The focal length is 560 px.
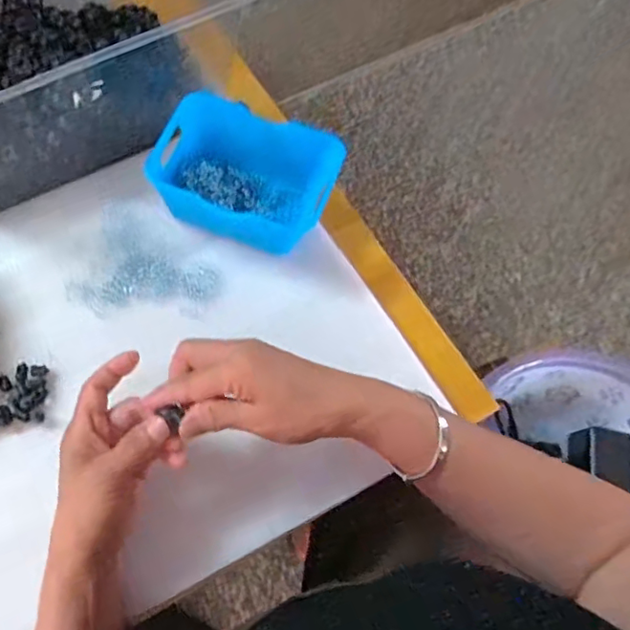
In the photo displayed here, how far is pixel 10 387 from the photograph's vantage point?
0.42 metres

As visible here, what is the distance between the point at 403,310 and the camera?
0.56 metres

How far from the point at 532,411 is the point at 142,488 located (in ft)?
1.94

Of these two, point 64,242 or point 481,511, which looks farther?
point 64,242

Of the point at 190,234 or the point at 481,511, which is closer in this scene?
the point at 481,511

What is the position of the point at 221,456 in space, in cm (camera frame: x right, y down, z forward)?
(-7.9, 11.4, 43.5)

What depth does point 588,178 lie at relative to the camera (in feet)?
4.33

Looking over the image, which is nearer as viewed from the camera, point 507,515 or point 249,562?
point 507,515

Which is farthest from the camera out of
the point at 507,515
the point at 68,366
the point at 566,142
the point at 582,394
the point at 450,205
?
the point at 566,142

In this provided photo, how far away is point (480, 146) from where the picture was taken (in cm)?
123.8

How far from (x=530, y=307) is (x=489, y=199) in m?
0.23

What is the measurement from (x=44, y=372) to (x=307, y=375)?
0.759 ft

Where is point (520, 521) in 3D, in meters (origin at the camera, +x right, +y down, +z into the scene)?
(0.124, 0.133, 0.387)

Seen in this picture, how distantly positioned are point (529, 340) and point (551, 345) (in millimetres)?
35

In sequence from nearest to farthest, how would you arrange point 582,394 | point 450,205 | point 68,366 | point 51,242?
1. point 68,366
2. point 51,242
3. point 582,394
4. point 450,205

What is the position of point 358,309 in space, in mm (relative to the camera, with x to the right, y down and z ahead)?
(31, -3, 516)

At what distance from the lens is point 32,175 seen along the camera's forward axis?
18.67 inches

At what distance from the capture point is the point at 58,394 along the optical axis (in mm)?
431

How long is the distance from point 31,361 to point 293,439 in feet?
0.78

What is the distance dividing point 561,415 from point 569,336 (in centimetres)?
34.2

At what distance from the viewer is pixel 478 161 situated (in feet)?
4.04

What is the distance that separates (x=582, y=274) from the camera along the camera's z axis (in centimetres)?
122.4

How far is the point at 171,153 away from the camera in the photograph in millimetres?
494
